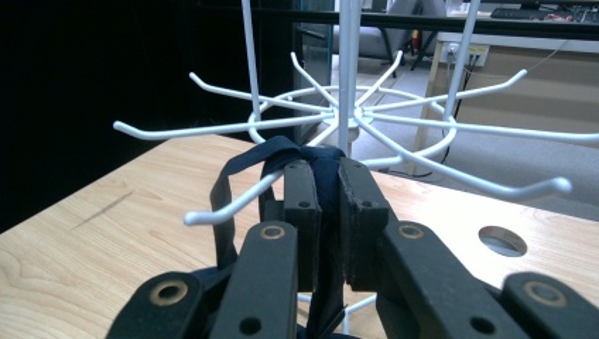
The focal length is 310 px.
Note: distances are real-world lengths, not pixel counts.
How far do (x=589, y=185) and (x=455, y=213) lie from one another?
1.685 meters

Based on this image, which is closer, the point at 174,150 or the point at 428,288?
the point at 428,288

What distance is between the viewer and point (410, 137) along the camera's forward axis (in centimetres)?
196.7

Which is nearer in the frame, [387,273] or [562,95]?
[387,273]

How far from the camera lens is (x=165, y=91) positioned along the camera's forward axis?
131.8cm

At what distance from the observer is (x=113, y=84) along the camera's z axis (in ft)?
3.635

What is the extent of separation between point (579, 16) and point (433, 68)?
2.004 feet

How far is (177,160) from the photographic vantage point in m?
0.514

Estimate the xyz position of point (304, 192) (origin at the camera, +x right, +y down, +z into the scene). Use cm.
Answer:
(0.2, 0.6, 8.4)

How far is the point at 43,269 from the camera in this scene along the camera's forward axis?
0.327 meters

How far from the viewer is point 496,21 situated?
858mm

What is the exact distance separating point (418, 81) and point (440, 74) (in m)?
1.824

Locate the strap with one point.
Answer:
(325, 212)

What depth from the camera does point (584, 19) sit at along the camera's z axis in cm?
120.5

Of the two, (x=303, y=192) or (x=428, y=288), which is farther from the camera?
(x=303, y=192)

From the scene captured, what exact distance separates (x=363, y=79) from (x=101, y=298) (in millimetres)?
3037

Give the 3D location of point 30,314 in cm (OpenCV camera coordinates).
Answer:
(-24.9, 13.5, 28.4)

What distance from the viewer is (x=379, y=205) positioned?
77mm
